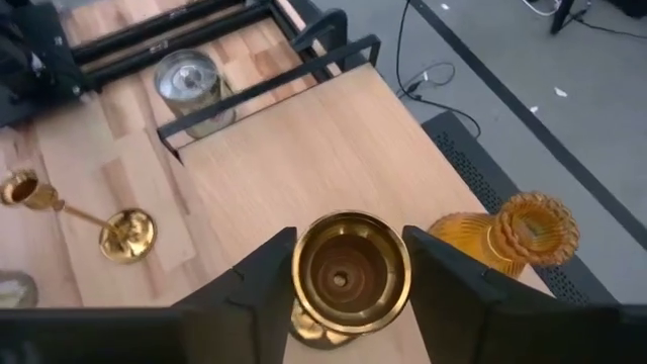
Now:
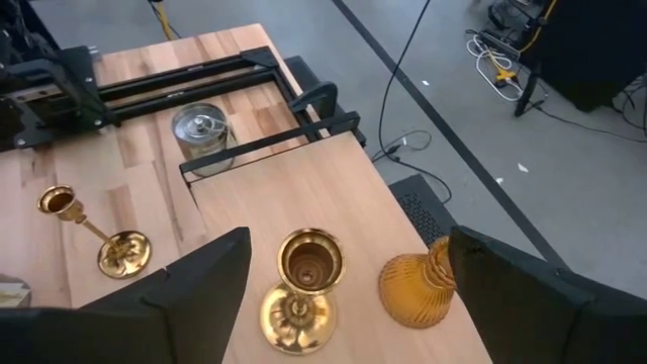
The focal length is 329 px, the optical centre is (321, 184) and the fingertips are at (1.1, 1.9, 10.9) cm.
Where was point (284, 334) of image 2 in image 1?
[311, 330]
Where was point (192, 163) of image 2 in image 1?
[173, 125]
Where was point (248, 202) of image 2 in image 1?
[249, 165]
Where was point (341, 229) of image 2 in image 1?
[367, 186]
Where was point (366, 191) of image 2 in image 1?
[394, 137]
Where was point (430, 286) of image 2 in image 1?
[494, 257]
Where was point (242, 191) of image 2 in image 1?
[241, 152]
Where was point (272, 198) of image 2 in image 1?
[279, 157]
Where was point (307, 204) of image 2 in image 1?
[323, 160]
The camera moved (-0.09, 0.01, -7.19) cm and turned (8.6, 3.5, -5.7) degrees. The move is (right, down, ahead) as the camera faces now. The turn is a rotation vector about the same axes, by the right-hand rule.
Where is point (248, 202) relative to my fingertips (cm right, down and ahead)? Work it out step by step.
Match in image 1: (249, 165)
Lens distortion: small
Corrected for the turn = (249, 165) rotated by (-8.6, -3.5, 5.7) degrees = (227, 206)
Shift in x = 227 − 248 = -21 px
Pixels from centre = 227 − 321 = -94 px
Depth = (focal length × move right − pixels from centre × move ahead) / shift = (329 × (-0.09) − (-94) × (-7.19)) / (-21) = (-29.61 − 675.86) / (-21) = -705.47 / (-21) = 33.6 cm
Right of the camera = (x − centre x) × depth / focal length = (248 − 321) × 33.6 / 329 = -7.5 cm
Down from the camera = (y − centre y) × depth / focal length = (202 − 184) × 33.6 / 329 = 1.8 cm
From the fingertips = (right, down, depth) − fingertips = (-7.5, 1.8, 33.6) − (1.1, 1.9, 10.9) = (-8.6, -0.1, 22.7) cm
Between the fingers? no
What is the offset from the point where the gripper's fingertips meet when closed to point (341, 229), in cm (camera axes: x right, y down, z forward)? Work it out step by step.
Match in image 1: (367, 186)
Lens distortion: small, but there's too little parallax to triangulate reliably
Estimated depth ≈ 33.8 cm
Right of the camera = (x − centre x) × depth / focal length = (341 − 321) × 33.8 / 329 = 2.1 cm
Down from the camera = (y − centre y) × depth / focal length = (229 − 184) × 33.8 / 329 = 4.6 cm
From the fingertips = (right, down, depth) − fingertips = (2.1, 4.6, 33.8) − (1.1, 1.9, 10.9) = (1.0, 2.7, 22.9) cm
Between the fingers? no
